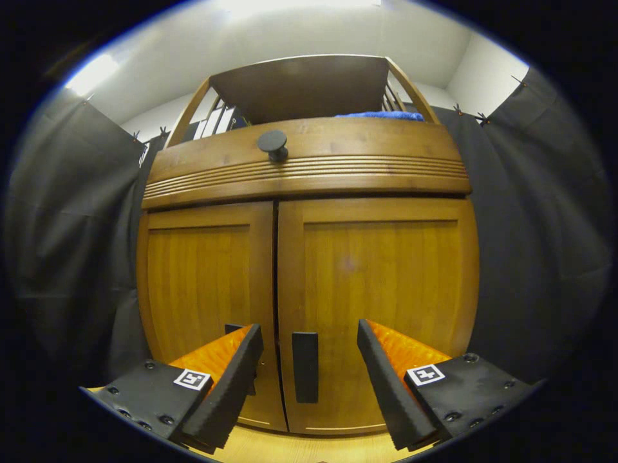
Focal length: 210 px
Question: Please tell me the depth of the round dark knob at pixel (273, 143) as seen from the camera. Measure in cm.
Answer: 25.6 cm

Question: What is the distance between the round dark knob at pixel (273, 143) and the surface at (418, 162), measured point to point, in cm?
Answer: 21.4 cm

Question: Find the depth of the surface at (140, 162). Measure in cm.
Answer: 90.8 cm

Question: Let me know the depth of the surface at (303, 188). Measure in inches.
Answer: 10.9 in

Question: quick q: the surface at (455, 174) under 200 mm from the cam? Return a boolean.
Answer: false

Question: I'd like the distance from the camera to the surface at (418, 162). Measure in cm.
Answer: 26.6 cm

